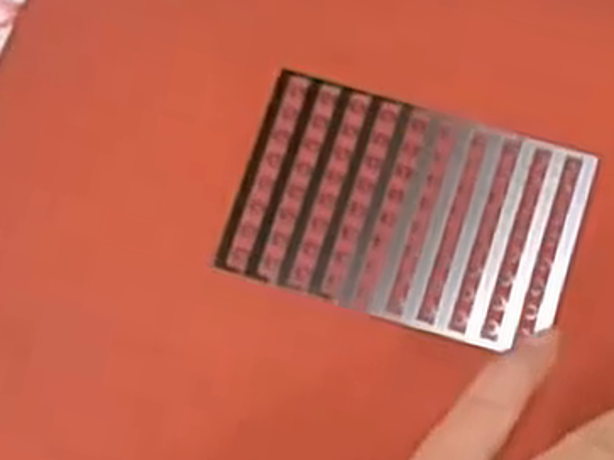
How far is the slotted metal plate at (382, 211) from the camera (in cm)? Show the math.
Endpoints: (242, 172), (572, 267)
True size ~ 8.7 cm
Size in pixels = sqrt((572 - 242)**2 + (267 - 172)**2) = 343 px
Focal length ~ 1290 px
Distance = focal length * true size / size in pixels = 1290 * 8.7 / 343 = 32.7 cm
